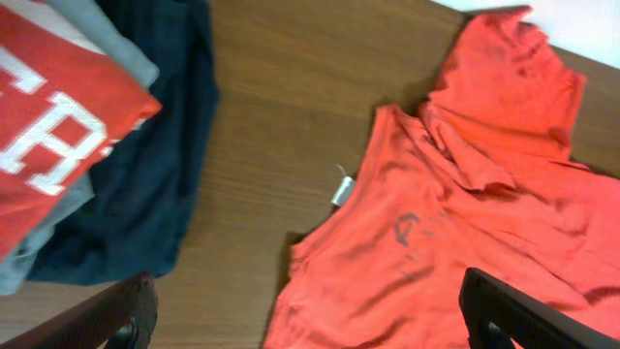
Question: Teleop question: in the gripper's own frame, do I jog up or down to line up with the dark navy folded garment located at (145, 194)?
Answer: down

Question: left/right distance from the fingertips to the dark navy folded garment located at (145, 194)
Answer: left: 13.2 centimeters

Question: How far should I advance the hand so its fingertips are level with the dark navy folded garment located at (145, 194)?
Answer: 14.6 centimeters

